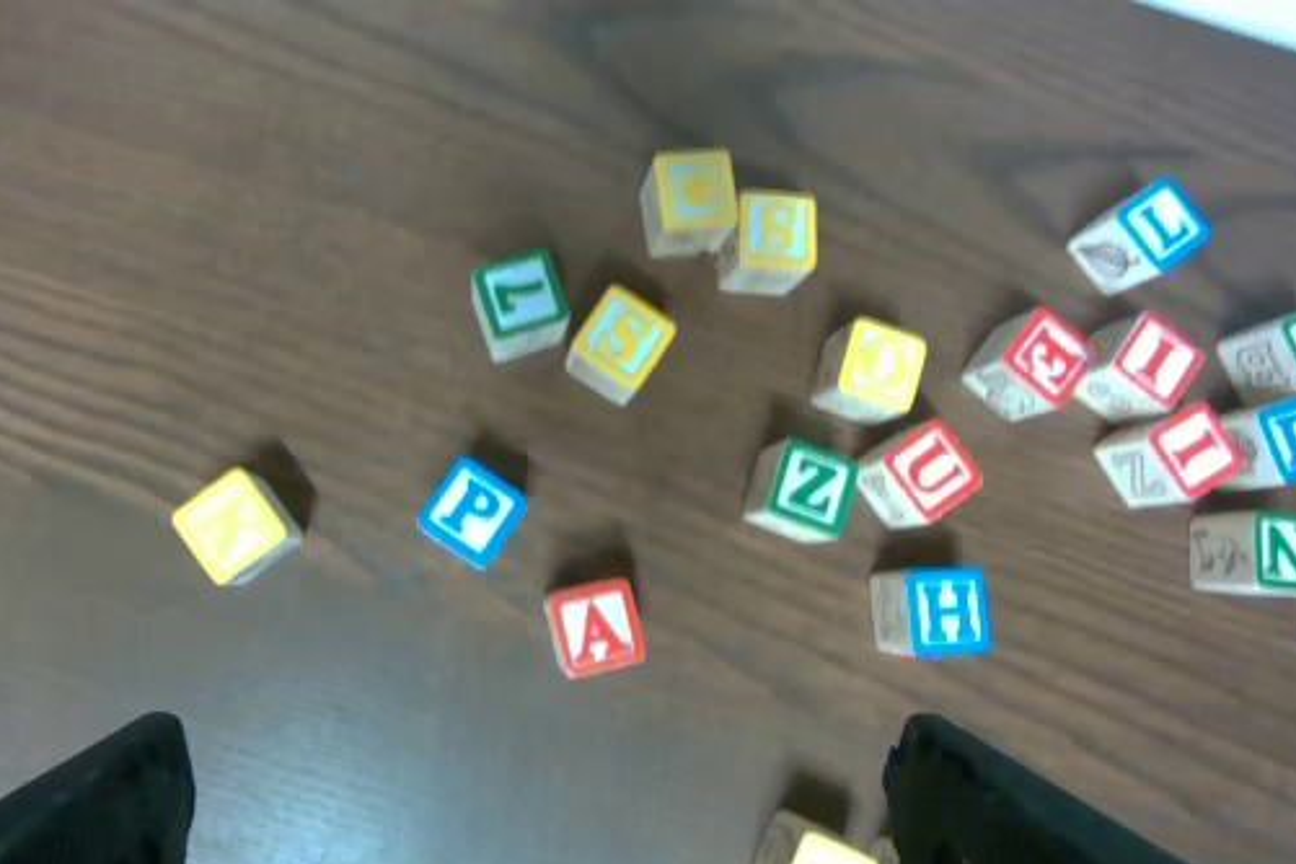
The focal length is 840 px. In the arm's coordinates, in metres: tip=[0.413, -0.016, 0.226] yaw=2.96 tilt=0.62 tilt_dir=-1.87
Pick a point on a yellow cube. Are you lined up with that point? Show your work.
Yellow cube: at (236, 529)
Spot straight below the gripper: (476, 649)
Offset right in the image ~ -0.086 m
Offset up in the image ~ 0.042 m
Image right, in the arm's axes = (cos(yaw), sin(yaw)) = (cos(2.96), sin(2.96)) = (-0.984, 0.181)
Image up, in the arm's axes = (-sin(yaw), cos(yaw)) = (-0.181, -0.984)
Move = offset right * image right + offset up * image up = -0.086 * (-0.984, 0.181) + 0.042 * (-0.181, -0.984) = (0.077, -0.057) m
New position = tip + move = (0.413, -0.016) + (0.077, -0.057) = (0.490, -0.073) m
Length of the move = sqrt(0.077**2 + (-0.057)**2) = 0.096 m
Lined up (within 0.02 m)? 0.096 >= 0.02, so no
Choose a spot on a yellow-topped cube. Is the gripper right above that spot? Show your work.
Yellow-topped cube: at (875, 353)
Spot straight below the gripper: (476, 649)
Offset right in the image ~ 0.149 m
Offset up in the image ~ 0.114 m
Image right, in the arm's axes = (cos(yaw), sin(yaw)) = (cos(2.96), sin(2.96)) = (-0.984, 0.181)
Image up, in the arm's axes = (-sin(yaw), cos(yaw)) = (-0.181, -0.984)
Move = offset right * image right + offset up * image up = 0.149 * (-0.984, 0.181) + 0.114 * (-0.181, -0.984) = (-0.167, -0.085) m
New position = tip + move = (0.413, -0.016) + (-0.167, -0.085) = (0.246, -0.101) m
Length of the move = sqrt((-0.167)**2 + (-0.085)**2) = 0.187 m
Lined up (within 0.02 m)? 0.187 >= 0.02, so no
